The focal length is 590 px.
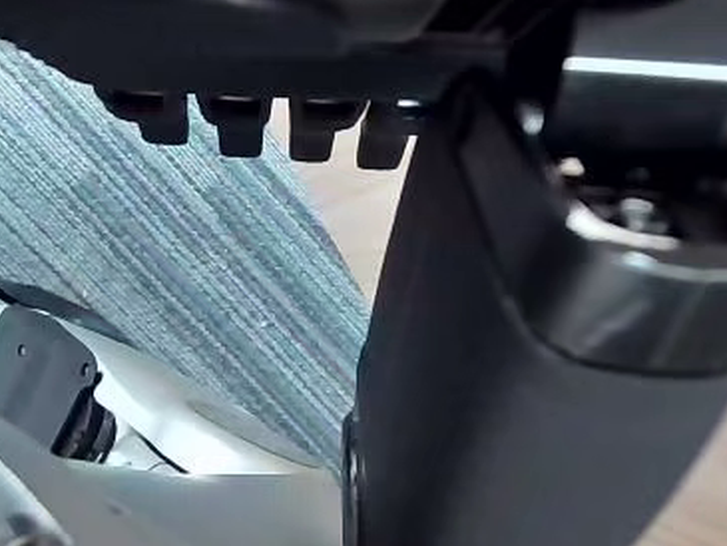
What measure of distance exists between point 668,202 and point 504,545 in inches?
1.58

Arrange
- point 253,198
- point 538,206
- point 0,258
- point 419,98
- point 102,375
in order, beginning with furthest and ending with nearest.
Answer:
point 253,198 > point 0,258 > point 102,375 > point 419,98 > point 538,206

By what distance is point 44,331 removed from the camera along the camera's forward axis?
27.8 cm

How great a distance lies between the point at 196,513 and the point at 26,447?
3.5 cm

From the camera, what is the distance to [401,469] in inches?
2.75

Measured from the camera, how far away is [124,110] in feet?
0.35

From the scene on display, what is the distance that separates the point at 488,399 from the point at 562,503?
15 millimetres

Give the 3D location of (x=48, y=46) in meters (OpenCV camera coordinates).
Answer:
(-0.032, -0.023, 0.055)

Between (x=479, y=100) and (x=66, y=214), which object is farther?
(x=66, y=214)

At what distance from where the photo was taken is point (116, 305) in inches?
18.81

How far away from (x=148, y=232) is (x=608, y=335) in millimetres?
491

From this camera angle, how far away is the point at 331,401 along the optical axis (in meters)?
0.56

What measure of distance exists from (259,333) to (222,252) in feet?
0.27

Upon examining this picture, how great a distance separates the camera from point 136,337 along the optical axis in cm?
48.5

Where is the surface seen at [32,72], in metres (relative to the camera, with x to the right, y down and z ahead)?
(-0.274, -0.166, 0.452)

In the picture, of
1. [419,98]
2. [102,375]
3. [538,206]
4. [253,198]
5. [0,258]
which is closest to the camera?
[538,206]

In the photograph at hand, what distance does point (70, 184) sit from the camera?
464mm

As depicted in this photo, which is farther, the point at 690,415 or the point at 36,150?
the point at 36,150

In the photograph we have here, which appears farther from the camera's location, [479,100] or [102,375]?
[102,375]

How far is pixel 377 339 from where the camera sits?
7.8 cm

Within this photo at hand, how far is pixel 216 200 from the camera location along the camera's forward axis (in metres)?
0.52

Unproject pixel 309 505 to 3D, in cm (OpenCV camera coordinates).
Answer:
(-1.2, 4.9, 12.9)

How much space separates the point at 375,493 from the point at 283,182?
483mm
